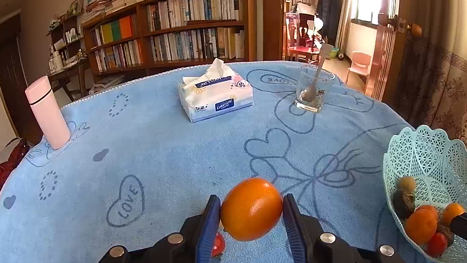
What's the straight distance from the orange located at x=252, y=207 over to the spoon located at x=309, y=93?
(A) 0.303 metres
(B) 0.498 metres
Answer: (A)
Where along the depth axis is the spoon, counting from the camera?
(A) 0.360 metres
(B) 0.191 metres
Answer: (A)
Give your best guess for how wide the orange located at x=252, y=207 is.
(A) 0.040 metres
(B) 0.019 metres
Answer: (A)
